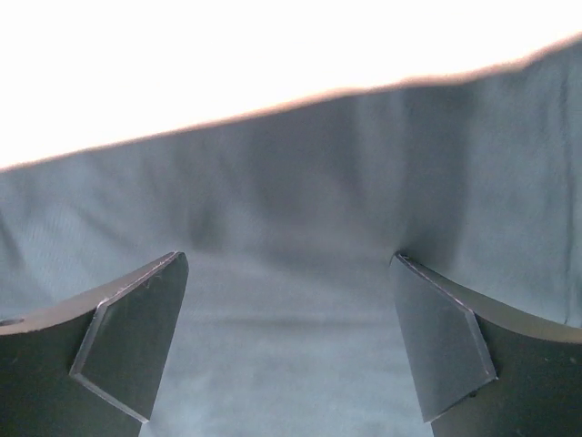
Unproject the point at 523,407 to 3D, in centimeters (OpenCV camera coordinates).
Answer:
(4.4, 3.6, 6.6)

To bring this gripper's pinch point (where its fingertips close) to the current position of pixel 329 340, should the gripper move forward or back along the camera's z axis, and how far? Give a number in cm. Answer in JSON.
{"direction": "forward", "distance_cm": 3.2}

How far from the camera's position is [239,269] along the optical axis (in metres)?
0.17

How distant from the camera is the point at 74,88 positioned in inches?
5.66

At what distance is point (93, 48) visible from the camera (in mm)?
134

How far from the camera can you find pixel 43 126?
155mm

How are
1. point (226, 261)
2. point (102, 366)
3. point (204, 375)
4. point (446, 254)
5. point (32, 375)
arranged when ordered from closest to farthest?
point (32, 375) < point (102, 366) < point (446, 254) < point (226, 261) < point (204, 375)

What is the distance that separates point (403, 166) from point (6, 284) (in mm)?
235

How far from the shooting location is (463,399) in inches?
3.38

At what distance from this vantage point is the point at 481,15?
106 millimetres

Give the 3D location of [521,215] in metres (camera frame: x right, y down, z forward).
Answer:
(0.086, -0.001, 0.132)

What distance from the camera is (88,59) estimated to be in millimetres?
137

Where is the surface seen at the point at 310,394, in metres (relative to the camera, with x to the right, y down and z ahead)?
(0.010, 0.102, 0.205)

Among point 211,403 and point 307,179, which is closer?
point 307,179

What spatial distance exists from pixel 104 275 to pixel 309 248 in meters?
0.12

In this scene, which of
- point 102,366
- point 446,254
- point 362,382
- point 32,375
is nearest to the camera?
point 32,375

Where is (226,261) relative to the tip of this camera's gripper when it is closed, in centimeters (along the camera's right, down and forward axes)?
(-2.9, 0.3, 2.1)

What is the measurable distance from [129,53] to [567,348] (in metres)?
0.15

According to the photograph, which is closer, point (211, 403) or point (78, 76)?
point (78, 76)

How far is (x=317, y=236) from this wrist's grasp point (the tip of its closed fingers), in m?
0.02

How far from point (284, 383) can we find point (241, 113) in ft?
0.50

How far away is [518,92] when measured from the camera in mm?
114

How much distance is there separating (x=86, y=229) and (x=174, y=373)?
105 mm

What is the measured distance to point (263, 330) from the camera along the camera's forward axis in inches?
7.39

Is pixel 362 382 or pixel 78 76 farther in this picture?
pixel 362 382

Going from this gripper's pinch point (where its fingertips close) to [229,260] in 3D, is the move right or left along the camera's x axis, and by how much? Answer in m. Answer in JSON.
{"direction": "left", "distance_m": 0.027}

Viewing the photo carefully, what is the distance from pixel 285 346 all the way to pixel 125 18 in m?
0.16
